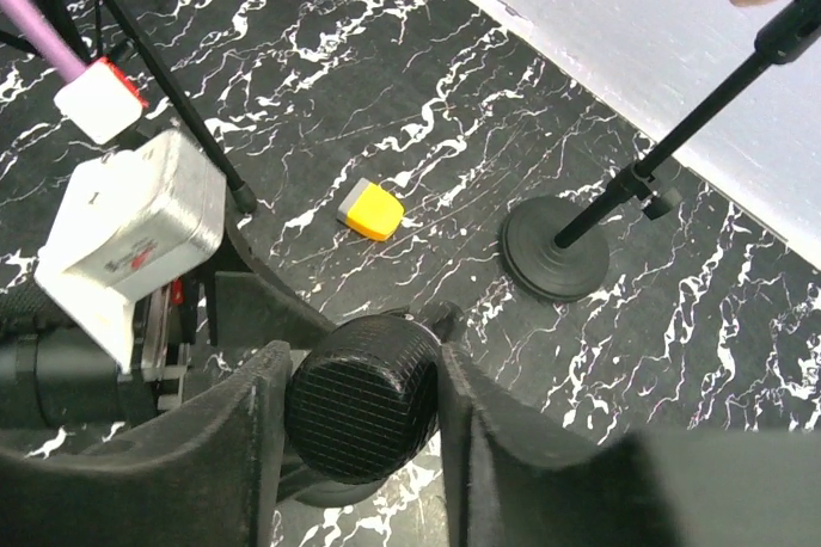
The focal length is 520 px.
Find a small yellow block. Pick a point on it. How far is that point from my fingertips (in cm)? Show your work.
Where the fingertips would meet: pixel (364, 353), depth ≈ 14.9 cm
Small yellow block: pixel (371, 211), depth ≈ 47.2 cm
Ahead = object depth - fingertip depth = 47.2 - 14.9 = 32.3 cm
Right of the fingertips ≈ -1.1 cm
Down from the fingertips ≈ -9.0 cm
Straight-line distance = √(ahead² + right² + down²) = √(32.3² + (-1.1)² + (-9.0)²) = 33.5 cm
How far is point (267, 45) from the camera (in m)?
0.54
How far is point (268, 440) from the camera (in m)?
0.09
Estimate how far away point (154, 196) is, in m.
0.14
